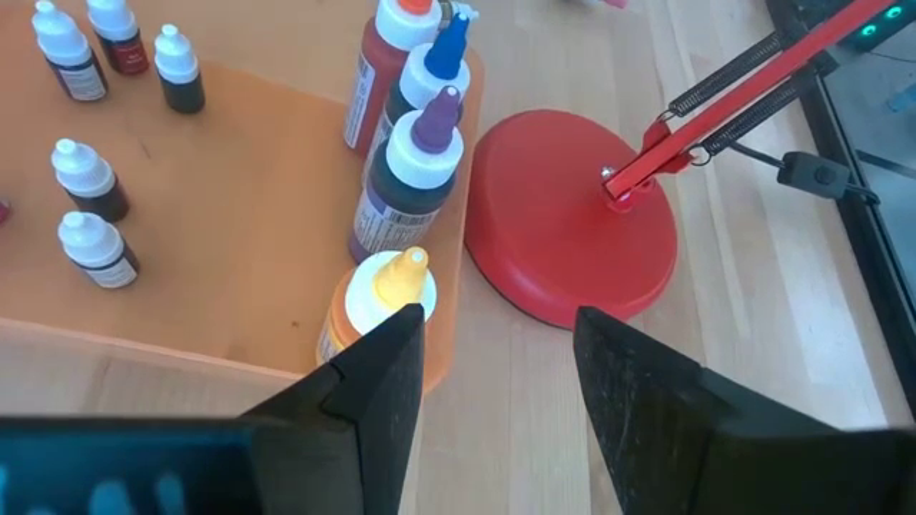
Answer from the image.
### In the camera view, does sliding the dark food coloring bottle at (67,52) toward the purple-capped bottle at (418,156) mean moving it left or right? Return JSON.
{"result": "right"}

### To swap the places of the purple-capped bottle at (418,156) and the red desk lamp, which way in the image must the red desk lamp move, right or left? Return JSON.
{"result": "left"}

### Turn the image a quarter turn counterclockwise. Which of the dark food coloring bottle at (67,52) or the red desk lamp would then be further right? Return JSON.
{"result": "the red desk lamp"}

### Is the sign of range_to(the purple cap at (431,130)) minus range_to(the red desk lamp) negative or positive? Return JSON.
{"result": "negative"}

### If the yellow bottle at (390,283) were stacked directly on top of the dark food coloring bottle at (67,52), which way would the yellow bottle at (390,283) have to shift sideways in the image: right or left? Return JSON.
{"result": "left"}

